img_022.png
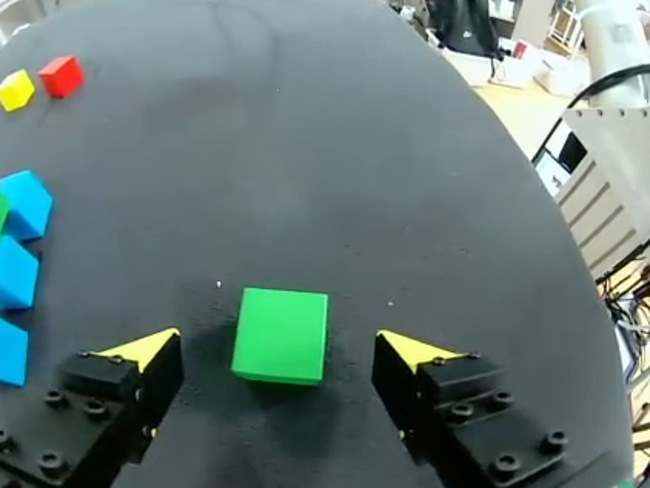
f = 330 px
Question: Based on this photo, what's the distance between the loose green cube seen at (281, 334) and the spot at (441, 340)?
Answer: about 3.0 inches

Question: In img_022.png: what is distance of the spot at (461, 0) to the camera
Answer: about 47.8 inches

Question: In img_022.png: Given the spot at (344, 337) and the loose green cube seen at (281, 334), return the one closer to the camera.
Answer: the loose green cube seen at (281, 334)

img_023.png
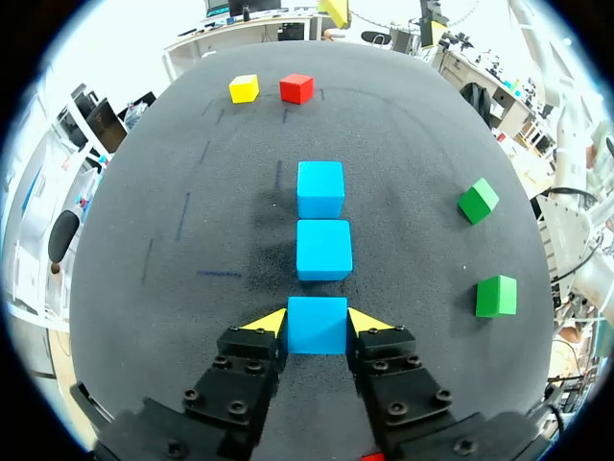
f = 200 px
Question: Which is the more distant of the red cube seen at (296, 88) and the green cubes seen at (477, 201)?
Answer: the red cube

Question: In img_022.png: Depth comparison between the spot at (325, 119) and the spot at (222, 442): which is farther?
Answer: the spot at (325, 119)

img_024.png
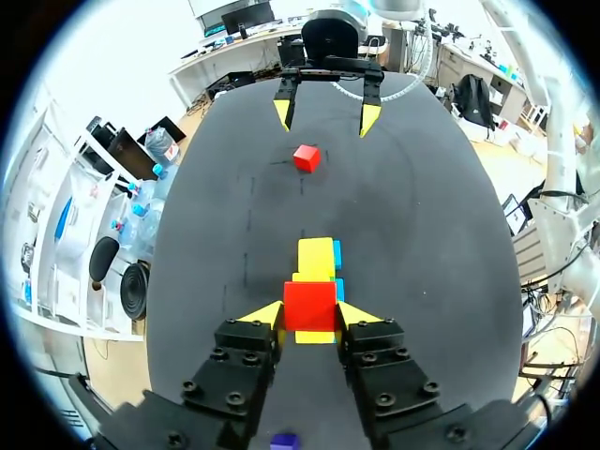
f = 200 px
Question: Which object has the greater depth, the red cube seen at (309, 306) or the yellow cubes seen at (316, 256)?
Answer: the yellow cubes

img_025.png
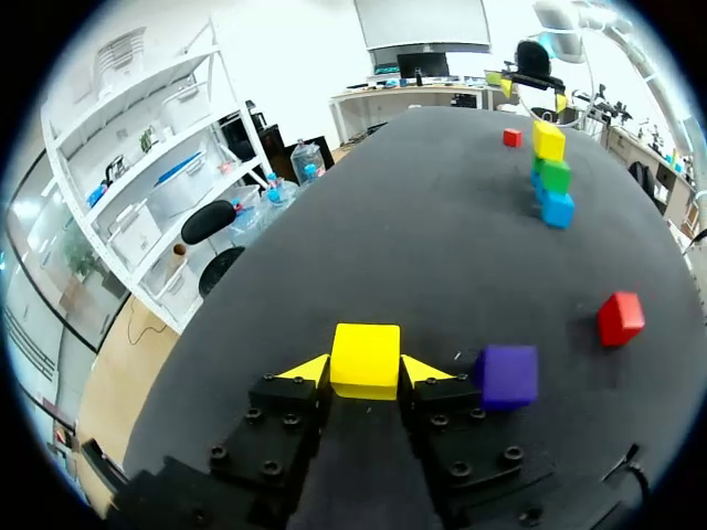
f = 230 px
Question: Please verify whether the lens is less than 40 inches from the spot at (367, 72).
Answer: no

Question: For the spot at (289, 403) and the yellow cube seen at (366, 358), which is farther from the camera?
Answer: the yellow cube seen at (366, 358)

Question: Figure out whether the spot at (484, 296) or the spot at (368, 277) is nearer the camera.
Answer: the spot at (484, 296)

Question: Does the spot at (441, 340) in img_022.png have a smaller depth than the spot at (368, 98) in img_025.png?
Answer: yes

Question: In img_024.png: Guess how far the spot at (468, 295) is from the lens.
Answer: about 8.0 inches

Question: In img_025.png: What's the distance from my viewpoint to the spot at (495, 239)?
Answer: about 7.5 inches

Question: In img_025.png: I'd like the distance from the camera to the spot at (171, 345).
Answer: about 45.6 inches

